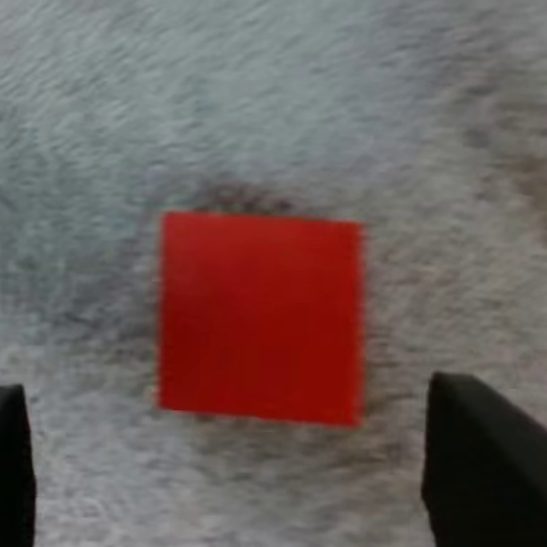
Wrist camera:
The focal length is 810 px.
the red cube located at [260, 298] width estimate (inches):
1.5
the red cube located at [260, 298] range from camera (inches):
6.4
